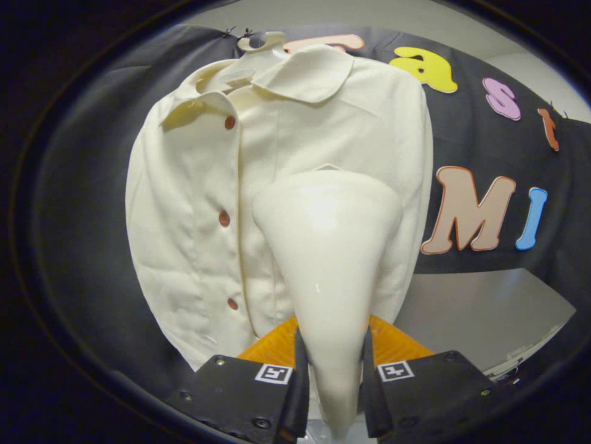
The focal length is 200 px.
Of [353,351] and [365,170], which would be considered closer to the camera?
[353,351]

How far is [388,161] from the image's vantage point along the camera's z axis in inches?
5.65

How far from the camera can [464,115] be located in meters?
0.344

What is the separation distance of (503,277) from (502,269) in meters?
0.231

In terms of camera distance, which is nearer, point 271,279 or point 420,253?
point 271,279

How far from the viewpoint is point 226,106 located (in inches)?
5.26

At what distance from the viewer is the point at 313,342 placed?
8.8 cm

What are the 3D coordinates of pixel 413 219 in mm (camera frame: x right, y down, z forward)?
(99, -3, 147)

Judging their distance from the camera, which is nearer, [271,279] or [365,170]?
[365,170]

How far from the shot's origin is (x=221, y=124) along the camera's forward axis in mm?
147

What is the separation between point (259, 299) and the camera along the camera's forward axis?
6.98 inches

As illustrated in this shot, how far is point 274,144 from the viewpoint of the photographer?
150 mm

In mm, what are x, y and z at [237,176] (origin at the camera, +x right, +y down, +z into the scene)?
(-49, -43, 158)

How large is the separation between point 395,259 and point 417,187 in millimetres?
75

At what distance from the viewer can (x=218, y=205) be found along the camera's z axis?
0.546 feet

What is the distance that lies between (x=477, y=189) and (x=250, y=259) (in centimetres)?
63.1

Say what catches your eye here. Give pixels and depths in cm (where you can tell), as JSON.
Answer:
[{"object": "glossy cream plastic garment steamer", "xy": [328, 259], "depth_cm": 9.5}, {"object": "cream woven shirt", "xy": [209, 184], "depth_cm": 16.5}, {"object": "hanger", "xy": [259, 41]}]

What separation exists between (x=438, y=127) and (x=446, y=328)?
573 mm
